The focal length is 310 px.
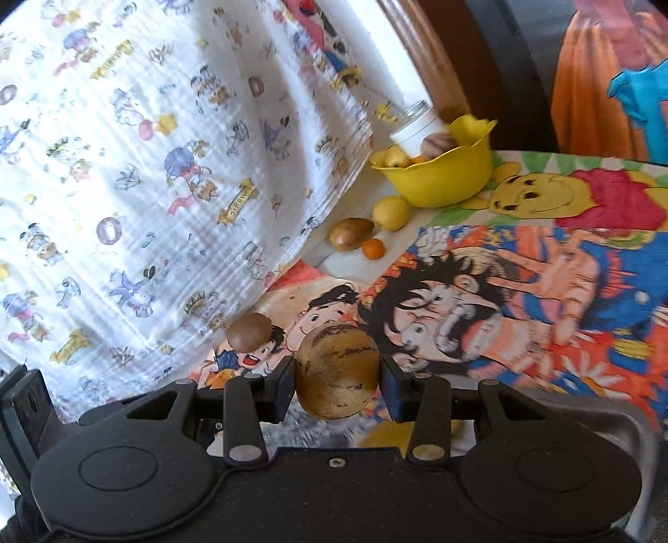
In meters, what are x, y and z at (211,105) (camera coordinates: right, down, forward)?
(-0.162, -0.235, 0.329)

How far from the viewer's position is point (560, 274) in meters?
0.247

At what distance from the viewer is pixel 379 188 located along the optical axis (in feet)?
1.814

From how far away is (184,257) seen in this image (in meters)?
0.362

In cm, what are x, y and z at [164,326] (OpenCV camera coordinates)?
(-22.6, 5.1, 36.3)

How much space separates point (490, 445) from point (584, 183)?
0.465 metres

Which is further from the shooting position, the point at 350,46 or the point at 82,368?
the point at 350,46

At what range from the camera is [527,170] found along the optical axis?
16.64 inches

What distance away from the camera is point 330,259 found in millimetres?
511

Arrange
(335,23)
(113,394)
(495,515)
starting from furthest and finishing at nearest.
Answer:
(335,23)
(113,394)
(495,515)

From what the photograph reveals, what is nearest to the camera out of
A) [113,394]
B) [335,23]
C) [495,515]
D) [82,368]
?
[495,515]

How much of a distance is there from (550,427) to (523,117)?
0.787m

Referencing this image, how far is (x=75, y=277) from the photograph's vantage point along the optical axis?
288 mm

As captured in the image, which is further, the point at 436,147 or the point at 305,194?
the point at 305,194

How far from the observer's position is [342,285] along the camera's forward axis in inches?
17.32

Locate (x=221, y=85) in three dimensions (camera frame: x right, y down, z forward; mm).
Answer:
(-153, -266, 328)

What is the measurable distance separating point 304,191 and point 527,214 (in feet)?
1.063

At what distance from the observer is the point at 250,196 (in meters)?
0.394

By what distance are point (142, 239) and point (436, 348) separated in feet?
1.158

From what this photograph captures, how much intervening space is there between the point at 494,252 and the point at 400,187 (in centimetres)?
20.1

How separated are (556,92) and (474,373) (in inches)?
26.18

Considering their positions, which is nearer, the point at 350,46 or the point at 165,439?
the point at 165,439

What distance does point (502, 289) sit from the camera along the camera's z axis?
0.941 feet
